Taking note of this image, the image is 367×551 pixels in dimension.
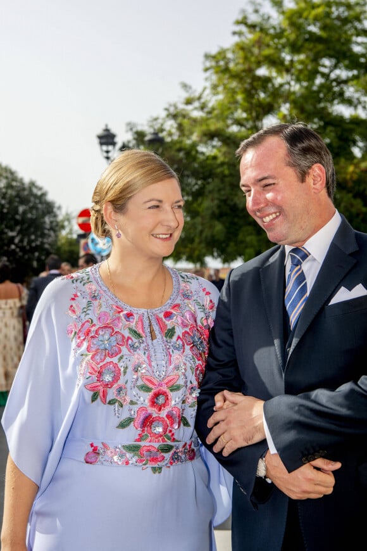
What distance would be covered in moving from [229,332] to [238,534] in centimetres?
86

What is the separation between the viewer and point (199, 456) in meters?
2.99

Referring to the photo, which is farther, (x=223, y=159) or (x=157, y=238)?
(x=223, y=159)

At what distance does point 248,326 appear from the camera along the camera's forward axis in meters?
2.78

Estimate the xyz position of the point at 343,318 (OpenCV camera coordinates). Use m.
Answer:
(0.61, 0.16, 2.49)

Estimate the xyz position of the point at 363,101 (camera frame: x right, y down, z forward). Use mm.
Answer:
(5900, -5692, 21438)

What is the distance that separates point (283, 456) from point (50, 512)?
3.40ft

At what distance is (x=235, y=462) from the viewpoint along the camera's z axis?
2633 millimetres

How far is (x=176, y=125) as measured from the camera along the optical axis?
23359 millimetres

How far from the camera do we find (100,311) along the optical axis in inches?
118

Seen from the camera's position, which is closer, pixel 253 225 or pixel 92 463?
pixel 92 463

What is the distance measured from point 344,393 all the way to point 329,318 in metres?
0.31

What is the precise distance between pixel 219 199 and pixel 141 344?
18.4 m

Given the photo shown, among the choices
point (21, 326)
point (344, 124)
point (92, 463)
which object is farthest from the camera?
point (344, 124)

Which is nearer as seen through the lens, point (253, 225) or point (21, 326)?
point (21, 326)

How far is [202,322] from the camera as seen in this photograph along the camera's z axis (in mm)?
3119

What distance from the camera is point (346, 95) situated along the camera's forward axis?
21.5 meters

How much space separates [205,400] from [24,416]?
0.79 m

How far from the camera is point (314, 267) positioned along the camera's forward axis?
270cm

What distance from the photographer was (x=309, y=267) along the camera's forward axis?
8.93 feet

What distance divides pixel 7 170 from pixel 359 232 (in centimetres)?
4611

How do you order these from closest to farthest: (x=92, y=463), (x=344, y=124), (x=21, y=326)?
1. (x=92, y=463)
2. (x=21, y=326)
3. (x=344, y=124)

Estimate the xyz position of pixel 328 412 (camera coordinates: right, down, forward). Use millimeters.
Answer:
(519, 492, 2348)
